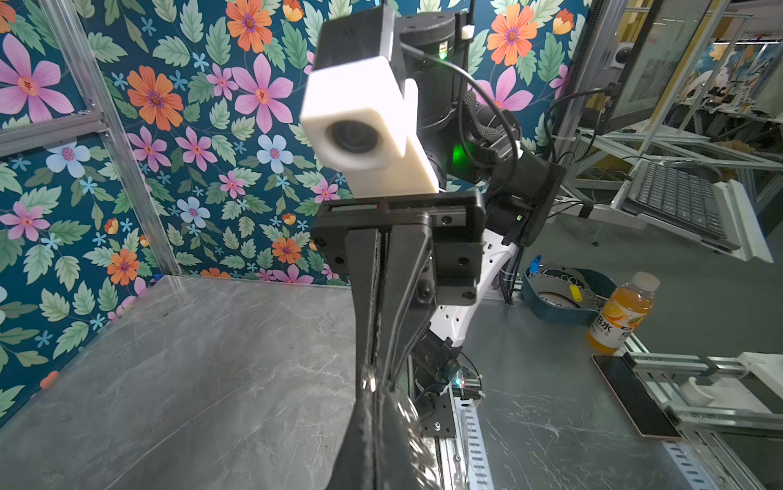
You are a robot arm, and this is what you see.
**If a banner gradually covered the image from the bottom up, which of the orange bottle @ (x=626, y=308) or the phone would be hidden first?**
The phone.

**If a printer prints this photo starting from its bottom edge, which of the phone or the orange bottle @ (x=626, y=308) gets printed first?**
The phone.

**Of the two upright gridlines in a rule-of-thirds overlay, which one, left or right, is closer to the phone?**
Right.

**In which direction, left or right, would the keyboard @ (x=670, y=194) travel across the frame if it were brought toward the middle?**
Left.

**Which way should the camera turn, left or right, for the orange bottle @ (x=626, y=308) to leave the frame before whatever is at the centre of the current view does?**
Left.

